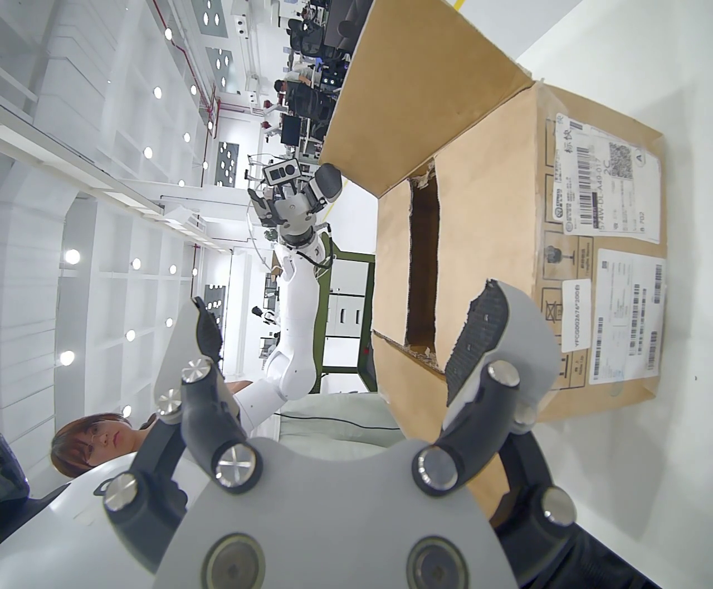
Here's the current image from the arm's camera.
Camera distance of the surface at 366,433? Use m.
0.92

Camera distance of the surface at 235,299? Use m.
7.17

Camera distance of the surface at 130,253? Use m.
5.32

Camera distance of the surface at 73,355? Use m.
4.24

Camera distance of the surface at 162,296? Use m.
6.33

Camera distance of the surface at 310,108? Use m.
3.98

